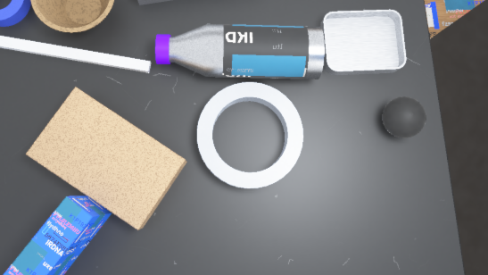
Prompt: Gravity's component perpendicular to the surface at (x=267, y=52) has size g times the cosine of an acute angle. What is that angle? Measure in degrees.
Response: 17

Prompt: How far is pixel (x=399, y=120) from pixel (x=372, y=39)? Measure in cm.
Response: 10.1

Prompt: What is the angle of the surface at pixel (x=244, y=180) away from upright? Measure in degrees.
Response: 90

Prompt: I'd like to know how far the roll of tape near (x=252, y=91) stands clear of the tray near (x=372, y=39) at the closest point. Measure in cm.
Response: 5.7

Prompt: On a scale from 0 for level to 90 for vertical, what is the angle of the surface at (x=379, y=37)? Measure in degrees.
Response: 0

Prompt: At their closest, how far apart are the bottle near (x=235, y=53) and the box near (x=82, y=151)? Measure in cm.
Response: 6.4

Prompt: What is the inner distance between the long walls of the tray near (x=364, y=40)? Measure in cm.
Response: 6.2

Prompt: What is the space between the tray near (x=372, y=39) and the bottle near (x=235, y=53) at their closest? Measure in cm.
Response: 0.8

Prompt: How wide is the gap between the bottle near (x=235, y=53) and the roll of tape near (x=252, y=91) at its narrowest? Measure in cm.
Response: 0.5

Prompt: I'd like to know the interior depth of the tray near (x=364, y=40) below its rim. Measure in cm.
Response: 1.6

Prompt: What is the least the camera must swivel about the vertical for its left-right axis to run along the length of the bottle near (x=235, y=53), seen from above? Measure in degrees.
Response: 1

